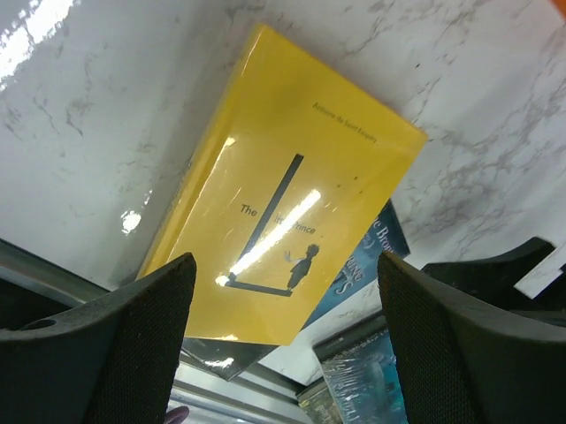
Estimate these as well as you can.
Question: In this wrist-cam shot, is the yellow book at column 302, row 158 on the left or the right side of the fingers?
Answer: Right

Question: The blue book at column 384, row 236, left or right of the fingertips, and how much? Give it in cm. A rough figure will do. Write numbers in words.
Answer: Right nine centimetres

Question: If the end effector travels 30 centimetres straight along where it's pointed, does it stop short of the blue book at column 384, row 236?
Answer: No

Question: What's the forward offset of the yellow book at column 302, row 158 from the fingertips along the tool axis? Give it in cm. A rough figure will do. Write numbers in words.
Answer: Nine centimetres

